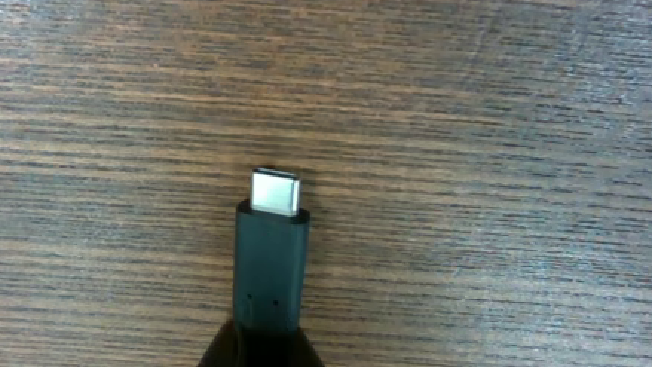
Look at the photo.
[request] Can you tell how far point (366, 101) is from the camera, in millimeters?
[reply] From the lens, point (366, 101) is about 76 millimeters away.
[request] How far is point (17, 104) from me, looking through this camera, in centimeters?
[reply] In this image, the depth of point (17, 104) is roughly 7.0 centimeters.
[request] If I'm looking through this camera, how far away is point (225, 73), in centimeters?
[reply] Point (225, 73) is at a depth of 7.2 centimeters.
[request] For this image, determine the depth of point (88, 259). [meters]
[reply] The camera sees point (88, 259) at a depth of 0.083 meters.
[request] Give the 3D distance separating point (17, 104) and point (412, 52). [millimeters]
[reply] The vector from point (17, 104) to point (412, 52) has a length of 62 millimeters.
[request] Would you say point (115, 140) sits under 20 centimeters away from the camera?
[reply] yes
